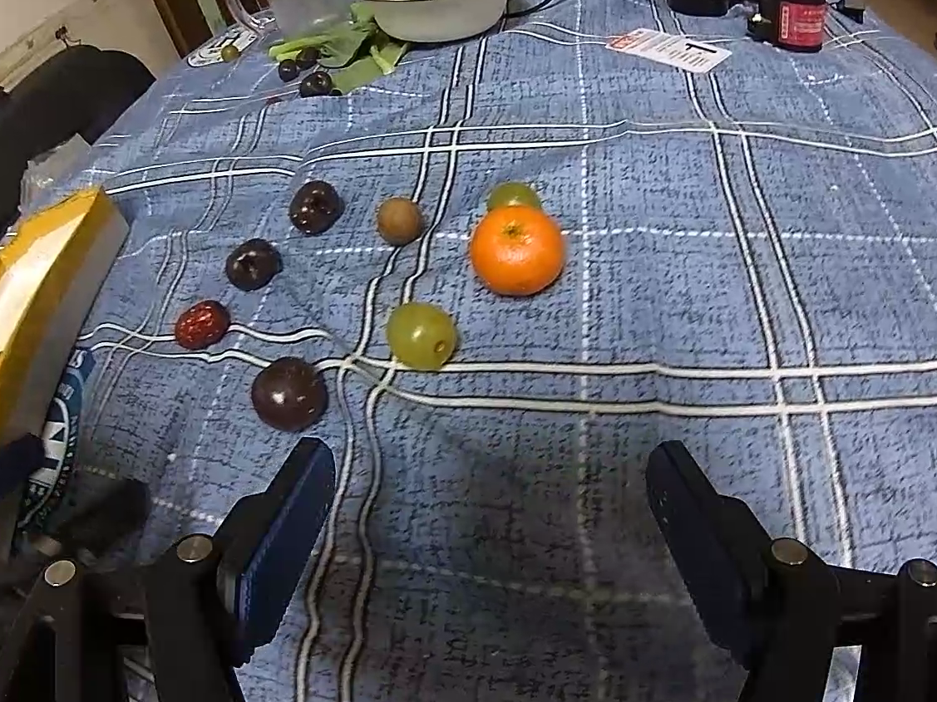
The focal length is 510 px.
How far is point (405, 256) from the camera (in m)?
0.226
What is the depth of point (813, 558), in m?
0.064
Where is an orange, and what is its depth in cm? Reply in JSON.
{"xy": [517, 251], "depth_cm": 18.4}
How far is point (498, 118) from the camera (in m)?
0.288
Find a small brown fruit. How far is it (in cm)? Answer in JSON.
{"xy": [396, 218], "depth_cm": 22.4}
